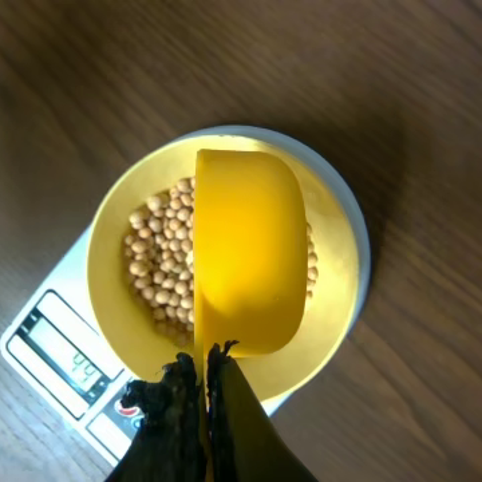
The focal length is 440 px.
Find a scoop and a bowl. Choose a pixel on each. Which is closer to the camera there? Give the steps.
Scoop: pixel (251, 212), depth: about 11.5 cm
Bowl: pixel (277, 372), depth: about 19.9 cm
Depths: 11.5 < 19.9
Closer to the camera: scoop
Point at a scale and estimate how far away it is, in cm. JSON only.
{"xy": [54, 348], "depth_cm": 27.0}
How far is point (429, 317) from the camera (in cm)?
25.3
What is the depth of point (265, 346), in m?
0.115
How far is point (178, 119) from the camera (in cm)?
27.4
